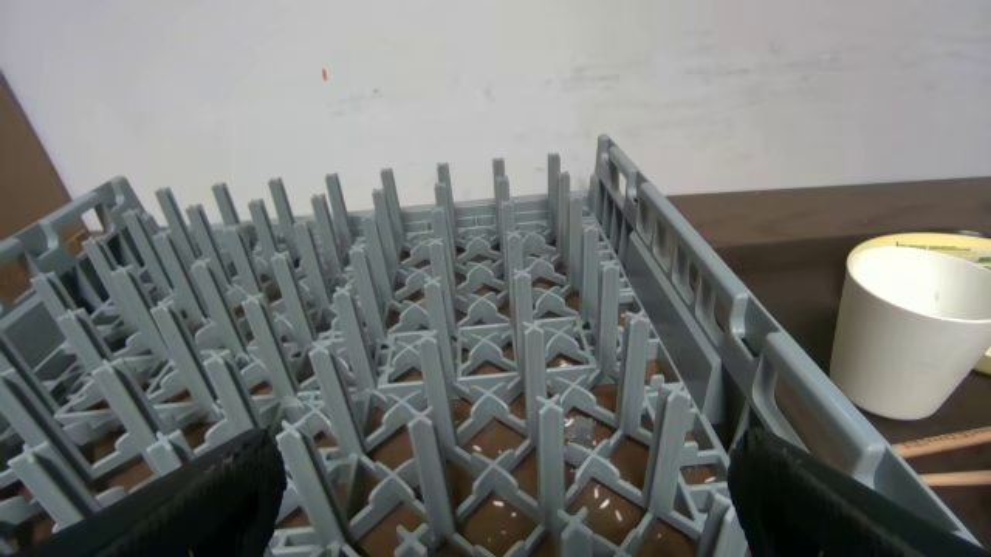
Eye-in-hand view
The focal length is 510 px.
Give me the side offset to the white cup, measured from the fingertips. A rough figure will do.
0.22 metres right

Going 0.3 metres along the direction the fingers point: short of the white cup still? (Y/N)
N

